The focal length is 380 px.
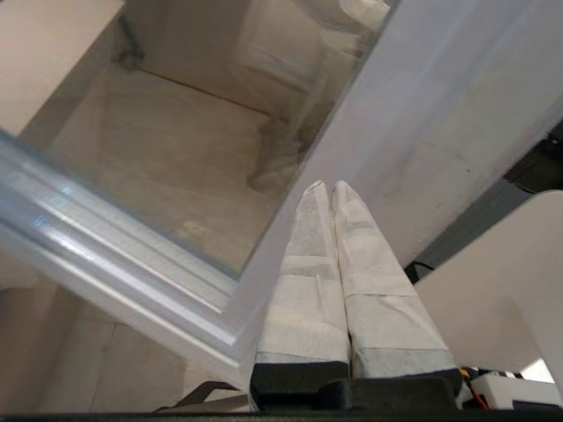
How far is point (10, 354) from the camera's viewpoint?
690 mm

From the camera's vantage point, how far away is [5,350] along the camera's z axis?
691 millimetres

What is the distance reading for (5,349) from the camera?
2.266 ft

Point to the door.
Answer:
(419, 118)

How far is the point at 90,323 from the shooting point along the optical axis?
1134mm

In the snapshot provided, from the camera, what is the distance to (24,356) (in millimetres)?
698

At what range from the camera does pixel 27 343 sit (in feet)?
2.339
